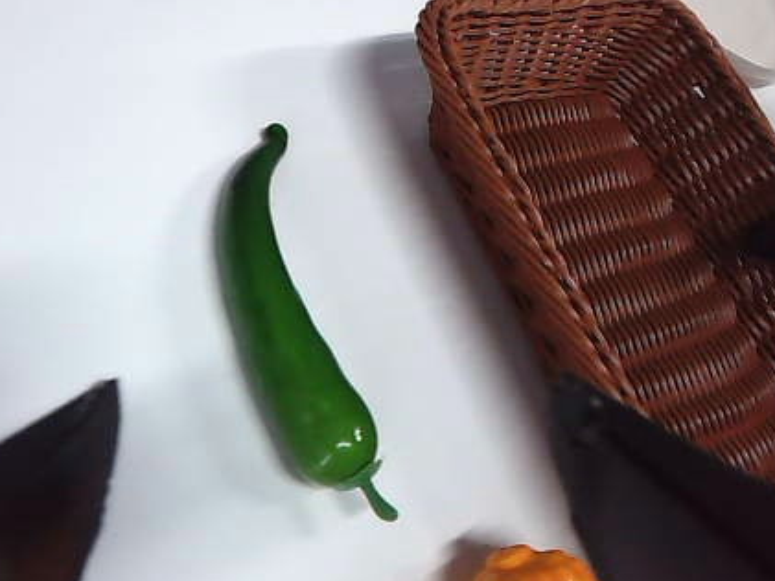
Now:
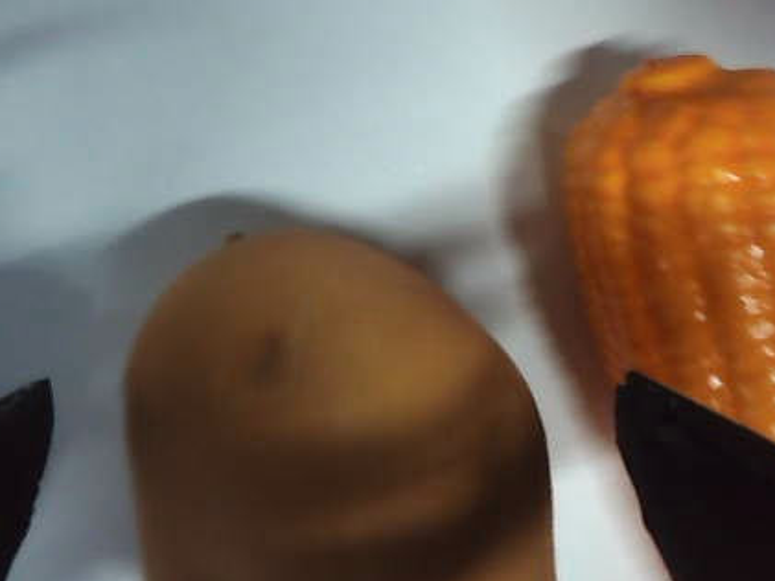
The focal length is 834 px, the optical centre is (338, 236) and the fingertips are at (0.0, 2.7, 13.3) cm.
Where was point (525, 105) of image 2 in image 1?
[434, 577]
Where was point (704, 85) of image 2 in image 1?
[529, 563]
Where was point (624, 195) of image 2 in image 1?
out of view
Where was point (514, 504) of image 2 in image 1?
out of view
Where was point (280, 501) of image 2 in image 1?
out of view
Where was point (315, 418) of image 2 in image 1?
out of view
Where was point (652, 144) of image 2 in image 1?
out of view
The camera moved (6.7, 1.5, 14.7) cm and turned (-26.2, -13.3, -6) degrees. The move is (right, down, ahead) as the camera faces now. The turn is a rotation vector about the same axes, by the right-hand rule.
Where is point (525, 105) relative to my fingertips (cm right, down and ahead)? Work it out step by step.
In image 1: (434, 577)
Lens distortion: small
With the camera's turn undone = (434, 577) rotated by (26.2, 13.3, 6) degrees = (610, 202)
Parallax in y = 202 - 105 = 97 px
Pixels from centre = 202 - 236 = -34 px
Depth = (focal length · move down - pixels from centre · move ahead) / parallax = (834 · 1.5 - (-34) · 14.7) / 97 = (1251 - (-499.8)) / 97 = 1750.8 / 97 = 18.0 cm
Right of the camera = (x - centre x) · depth / focal length = (525 - 338) · 18.0 / 834 = 4.0 cm
Down from the camera = (y - centre y) · depth / focal length = (105 - 236) · 18.0 / 834 = -2.8 cm
Offset = (right, down, depth) - fingertips = (4.0, -2.8, 18.0) - (0.0, 2.7, 13.3) = (4.0, -5.5, 4.7) cm
Between the fingers? no
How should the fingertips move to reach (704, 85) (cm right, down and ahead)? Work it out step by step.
In image 1: (529, 563)
Lens distortion: small
With the camera's turn undone = (529, 563) rotated by (26.2, 13.3, 6) degrees = (711, 203)
Parallax in y = 203 - 85 = 118 px
Pixels from centre = 203 - 236 = -33 px
Depth = (focal length · move down - pixels from centre · move ahead) / parallax = (834 · 1.5 - (-33) · 14.7) / 118 = (1251 - (-485.1)) / 118 = 1736.1 / 118 = 14.7 cm
Right of the camera = (x - centre x) · depth / focal length = (704 - 338) · 14.7 / 834 = 6.5 cm
Down from the camera = (y - centre y) · depth / focal length = (85 - 236) · 14.7 / 834 = -2.7 cm
Offset = (right, down, depth) - fingertips = (6.5, -2.7, 14.7) - (0.0, 2.7, 13.3) = (6.5, -5.4, 1.4) cm
Between the fingers? no
